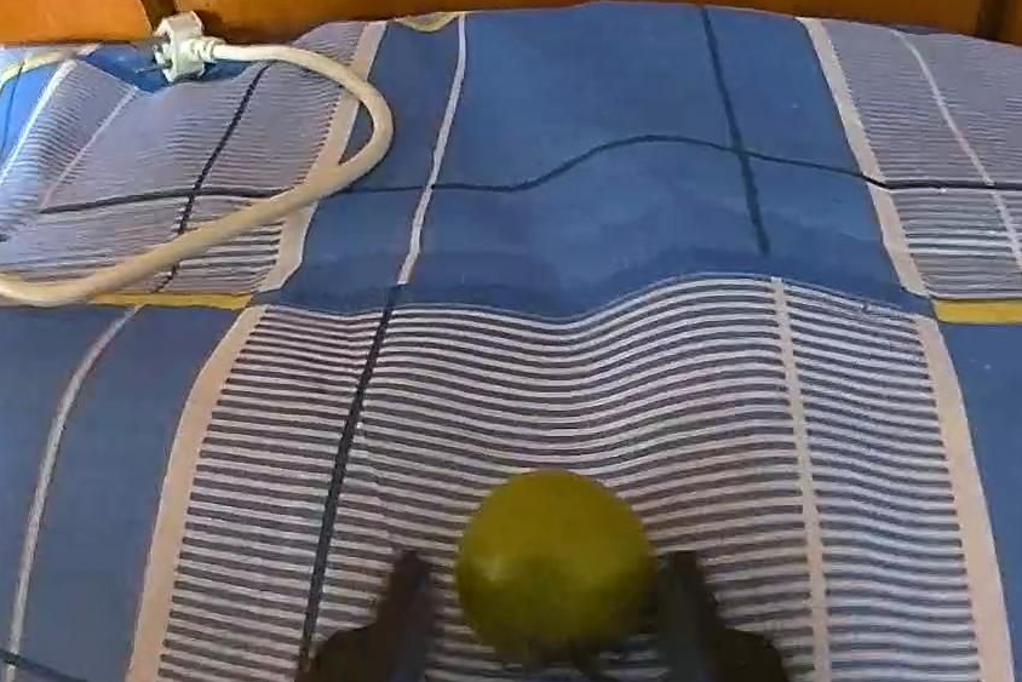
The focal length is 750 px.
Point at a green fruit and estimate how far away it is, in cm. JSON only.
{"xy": [557, 562], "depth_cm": 10.8}
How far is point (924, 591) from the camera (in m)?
0.116
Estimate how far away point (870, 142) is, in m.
0.199
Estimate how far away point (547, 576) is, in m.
0.107
